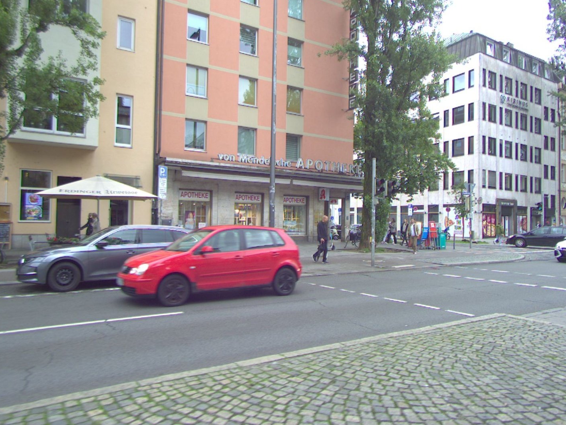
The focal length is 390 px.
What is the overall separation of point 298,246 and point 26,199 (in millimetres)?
14660

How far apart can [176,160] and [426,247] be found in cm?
1456

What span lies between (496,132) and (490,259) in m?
30.6

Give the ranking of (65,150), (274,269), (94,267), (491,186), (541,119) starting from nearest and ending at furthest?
(274,269) → (94,267) → (65,150) → (491,186) → (541,119)

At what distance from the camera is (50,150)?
17.5m

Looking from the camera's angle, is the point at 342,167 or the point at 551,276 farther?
the point at 342,167

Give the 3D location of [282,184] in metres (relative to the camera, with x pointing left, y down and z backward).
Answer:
(0.07, -1.63, -24.23)

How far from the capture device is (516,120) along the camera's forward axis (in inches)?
1771

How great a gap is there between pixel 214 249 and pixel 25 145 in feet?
46.9

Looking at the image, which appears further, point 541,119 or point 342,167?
point 541,119

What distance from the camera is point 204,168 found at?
20199mm

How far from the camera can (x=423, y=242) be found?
2369 centimetres

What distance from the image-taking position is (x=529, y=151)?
46.5 meters

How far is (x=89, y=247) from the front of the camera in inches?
345

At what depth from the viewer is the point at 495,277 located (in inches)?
451

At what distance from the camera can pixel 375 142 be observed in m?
19.9

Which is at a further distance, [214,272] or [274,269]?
[274,269]

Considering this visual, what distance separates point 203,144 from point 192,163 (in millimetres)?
2455

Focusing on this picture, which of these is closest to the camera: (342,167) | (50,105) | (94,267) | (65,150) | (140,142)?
(94,267)

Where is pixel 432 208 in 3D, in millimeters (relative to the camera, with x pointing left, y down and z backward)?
(-16718, -409, -45304)

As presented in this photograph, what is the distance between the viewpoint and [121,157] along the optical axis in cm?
1917

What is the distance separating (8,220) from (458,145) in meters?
44.3

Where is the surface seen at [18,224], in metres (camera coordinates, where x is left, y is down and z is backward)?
(11.74, 0.52, -16.81)
